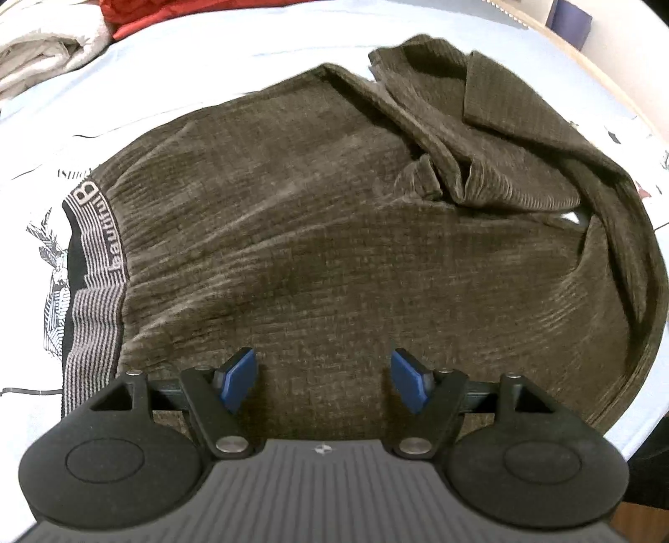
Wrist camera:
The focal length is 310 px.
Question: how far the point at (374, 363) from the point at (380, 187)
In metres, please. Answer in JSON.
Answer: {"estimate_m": 0.140}

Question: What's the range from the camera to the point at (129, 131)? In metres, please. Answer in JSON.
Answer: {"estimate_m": 0.307}

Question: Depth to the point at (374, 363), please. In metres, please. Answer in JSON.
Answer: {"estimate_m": 0.190}

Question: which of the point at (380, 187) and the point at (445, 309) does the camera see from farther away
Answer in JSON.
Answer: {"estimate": "point at (380, 187)"}

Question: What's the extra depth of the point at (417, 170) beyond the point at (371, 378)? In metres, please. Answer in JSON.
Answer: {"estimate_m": 0.053}

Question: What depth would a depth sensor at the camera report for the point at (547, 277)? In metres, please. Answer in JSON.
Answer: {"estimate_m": 0.225}

